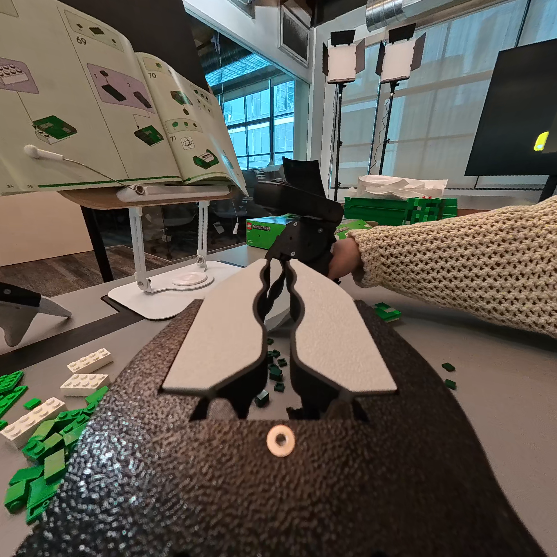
The Euclidean distance from pixel column 502, row 275 to the knit sleeve seen at column 467, row 271 measures 1.2 in.
In the real scene, pixel column 274, row 450 and the open instruction booklet seen at column 105, row 99 are separated by 14.6 in, point to point.
Of the open instruction booklet seen at column 105, row 99 and the green set box seen at column 265, row 230, the one nearer the lens is the open instruction booklet.
Measured point to point, pixel column 5, row 49 and the green set box seen at column 265, row 230 are 19.3 in apart.
The camera is separated from the knit sleeve seen at column 467, row 271 by 10.4 in.
The camera is separated from pixel column 274, row 450 by 1.9 in.
Between pixel column 146, row 171 and pixel column 502, row 275, the nearer to the camera turns out to be pixel column 502, row 275.
